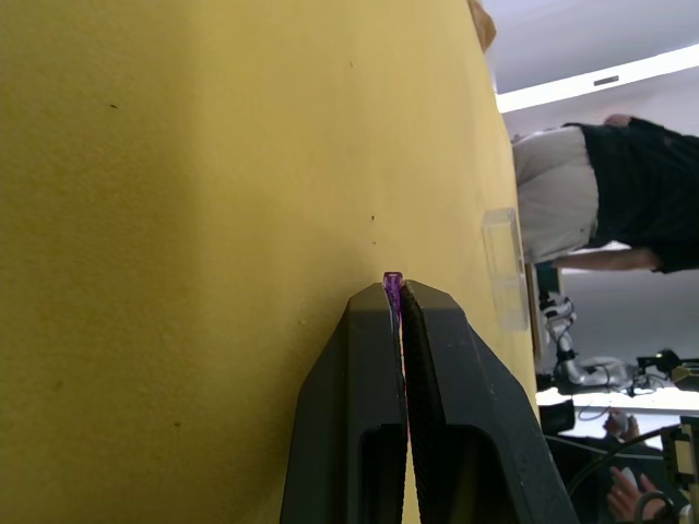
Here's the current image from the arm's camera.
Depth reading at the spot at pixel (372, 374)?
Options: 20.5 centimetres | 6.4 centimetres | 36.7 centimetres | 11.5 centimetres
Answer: 6.4 centimetres
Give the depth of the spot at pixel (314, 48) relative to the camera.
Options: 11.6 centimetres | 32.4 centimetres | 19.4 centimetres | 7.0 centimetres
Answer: 11.6 centimetres
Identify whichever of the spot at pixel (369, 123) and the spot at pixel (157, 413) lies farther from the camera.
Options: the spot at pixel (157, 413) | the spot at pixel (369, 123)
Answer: the spot at pixel (369, 123)
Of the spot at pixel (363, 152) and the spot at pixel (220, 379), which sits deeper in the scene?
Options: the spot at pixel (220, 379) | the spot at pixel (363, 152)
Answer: the spot at pixel (363, 152)
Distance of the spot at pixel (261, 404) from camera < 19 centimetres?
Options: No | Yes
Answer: Yes
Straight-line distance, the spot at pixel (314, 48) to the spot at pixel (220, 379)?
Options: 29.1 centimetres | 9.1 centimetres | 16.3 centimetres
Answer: 9.1 centimetres
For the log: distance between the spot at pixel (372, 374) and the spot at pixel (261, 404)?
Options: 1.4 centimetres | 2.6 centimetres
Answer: 2.6 centimetres
